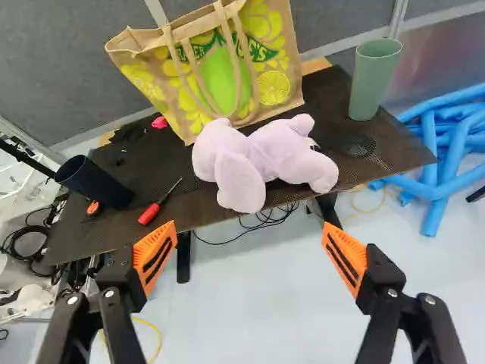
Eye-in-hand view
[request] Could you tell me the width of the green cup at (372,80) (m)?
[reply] About 0.082 metres, judging by the image.
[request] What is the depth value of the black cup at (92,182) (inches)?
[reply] Its depth is about 17.9 inches.
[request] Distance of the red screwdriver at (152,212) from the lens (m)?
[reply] Maybe 0.496 metres.
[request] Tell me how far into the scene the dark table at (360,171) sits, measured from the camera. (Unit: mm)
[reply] 423 millimetres from the camera.
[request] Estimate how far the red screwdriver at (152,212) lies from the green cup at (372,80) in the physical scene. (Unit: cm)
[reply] Best guess: 63.0 centimetres.
